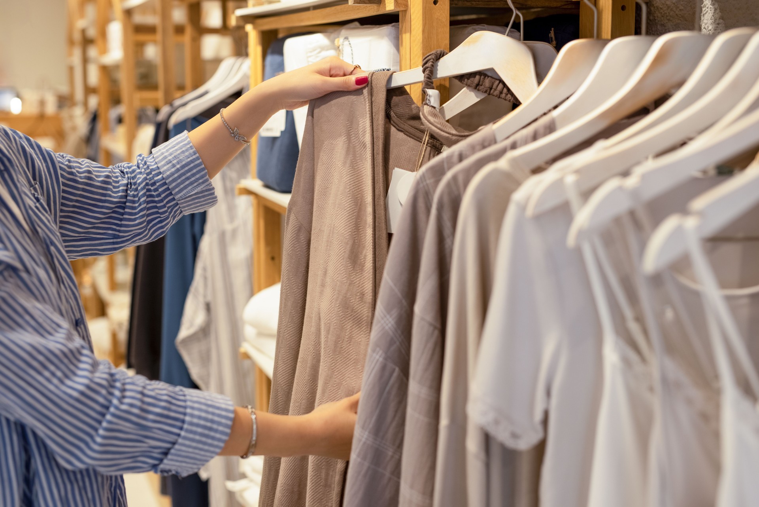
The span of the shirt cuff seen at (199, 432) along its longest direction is 0.10 m.
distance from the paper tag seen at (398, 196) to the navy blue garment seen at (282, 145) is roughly 0.48 m
